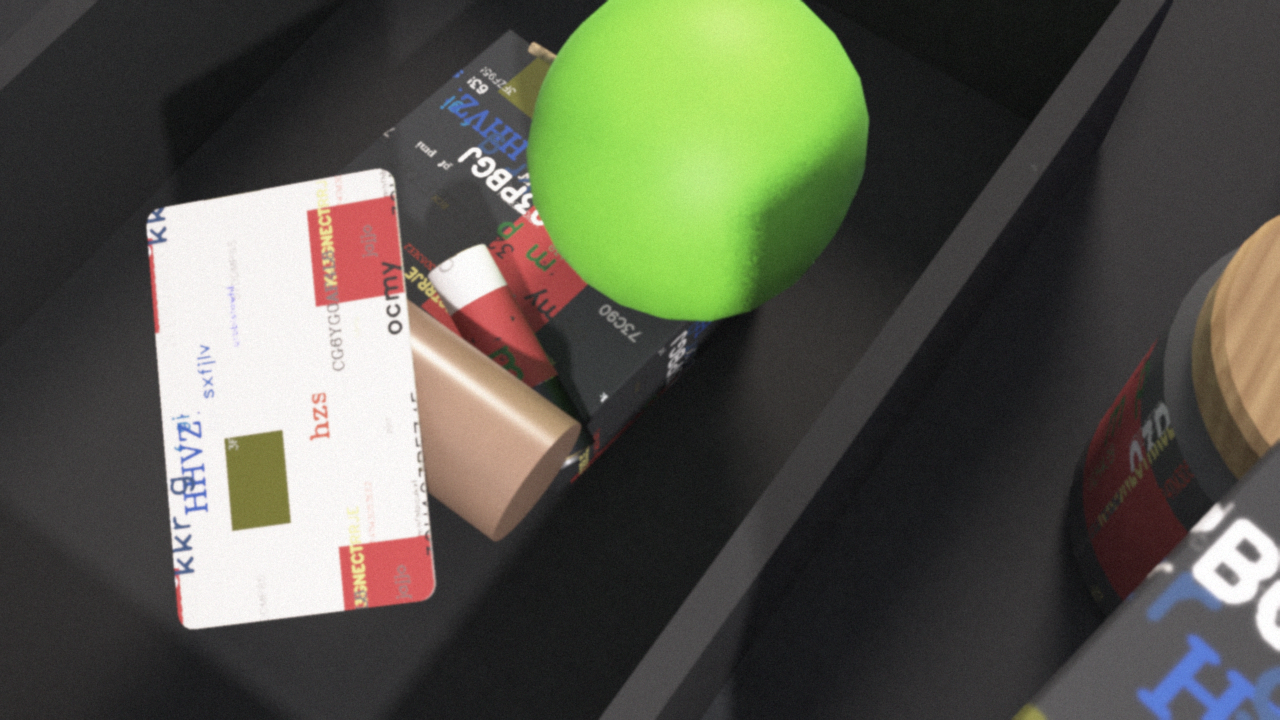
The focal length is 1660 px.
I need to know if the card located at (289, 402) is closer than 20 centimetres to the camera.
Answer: no
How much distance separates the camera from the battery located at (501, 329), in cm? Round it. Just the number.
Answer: 36
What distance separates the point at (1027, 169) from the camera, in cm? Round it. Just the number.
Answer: 35
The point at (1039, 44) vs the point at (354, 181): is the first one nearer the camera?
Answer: no
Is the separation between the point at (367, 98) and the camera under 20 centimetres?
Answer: no
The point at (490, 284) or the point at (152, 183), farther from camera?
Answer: point at (152, 183)
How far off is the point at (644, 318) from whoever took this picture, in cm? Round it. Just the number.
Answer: 38
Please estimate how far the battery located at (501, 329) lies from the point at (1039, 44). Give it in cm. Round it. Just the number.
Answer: 16
